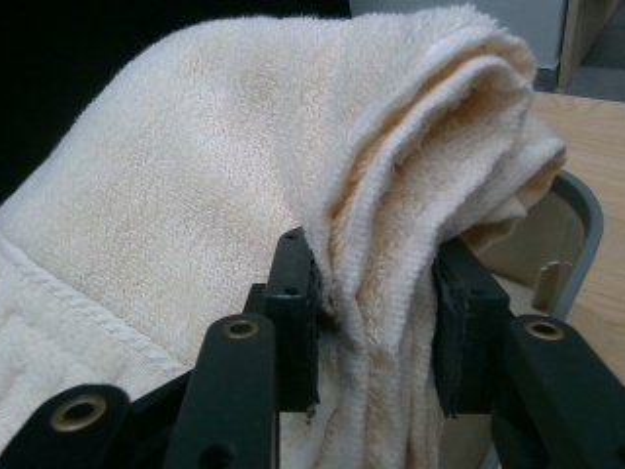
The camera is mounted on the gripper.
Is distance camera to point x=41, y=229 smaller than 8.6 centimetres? No
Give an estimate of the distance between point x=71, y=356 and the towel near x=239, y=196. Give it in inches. 2.1 inches
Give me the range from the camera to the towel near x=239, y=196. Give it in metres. 0.098 metres
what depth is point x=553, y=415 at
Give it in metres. 0.053 metres
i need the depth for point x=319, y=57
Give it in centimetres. 9.3 centimetres
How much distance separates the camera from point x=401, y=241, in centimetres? 7.7 centimetres
